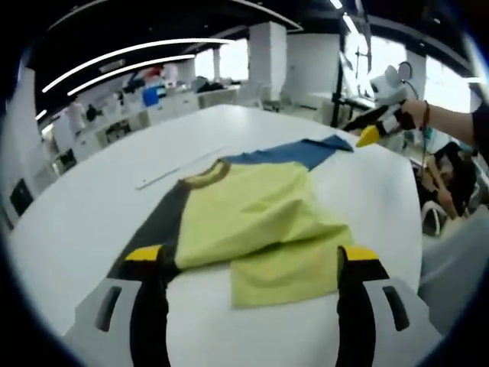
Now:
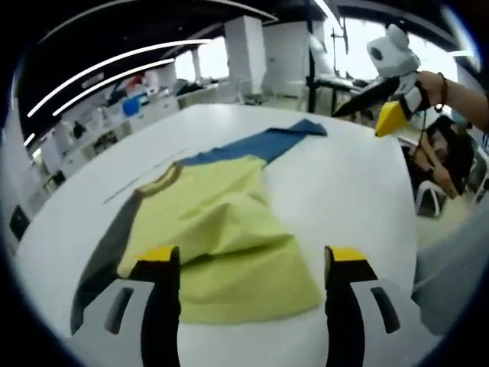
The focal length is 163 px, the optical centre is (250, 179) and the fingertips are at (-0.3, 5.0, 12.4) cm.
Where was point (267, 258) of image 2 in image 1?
[324, 246]
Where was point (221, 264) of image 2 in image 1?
[287, 251]
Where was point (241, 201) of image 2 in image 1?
[307, 198]
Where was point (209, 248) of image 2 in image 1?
[280, 236]
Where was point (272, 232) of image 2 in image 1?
[335, 222]
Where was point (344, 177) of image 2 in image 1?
[369, 188]
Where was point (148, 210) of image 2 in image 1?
[200, 202]
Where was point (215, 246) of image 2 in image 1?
[286, 235]
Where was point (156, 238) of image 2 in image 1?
[218, 228]
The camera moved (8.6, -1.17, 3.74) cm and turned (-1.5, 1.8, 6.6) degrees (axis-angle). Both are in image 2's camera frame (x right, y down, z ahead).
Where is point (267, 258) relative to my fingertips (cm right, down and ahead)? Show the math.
Same point in image 1: (324, 246)
Lens distortion: too large to triangulate
Depth: about 16.2 cm
Right of the camera: about 1.9 cm
Down from the camera: about 8.6 cm
From the fingertips = (right, down, depth) - fingertips = (1.9, 8.6, 16.2) - (-0.3, 5.0, 12.4) = (2.2, 3.6, 3.8) cm
Between the fingers? no
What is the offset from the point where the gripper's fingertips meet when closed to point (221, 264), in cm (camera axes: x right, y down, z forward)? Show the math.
Same point in image 1: (287, 251)
Lens distortion: too large to triangulate
Depth: about 16.4 cm
Right of the camera: about -3.2 cm
Down from the camera: about 9.6 cm
From the fingertips = (right, down, depth) - fingertips = (-3.2, 9.6, 16.4) - (-0.3, 5.0, 12.4) = (-2.9, 4.6, 4.0) cm
Between the fingers? no
